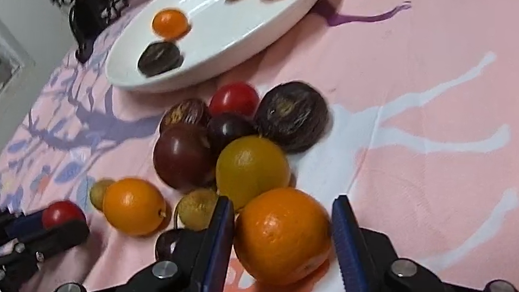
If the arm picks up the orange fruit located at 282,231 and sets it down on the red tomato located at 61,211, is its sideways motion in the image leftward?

yes

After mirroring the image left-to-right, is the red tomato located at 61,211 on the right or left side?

right

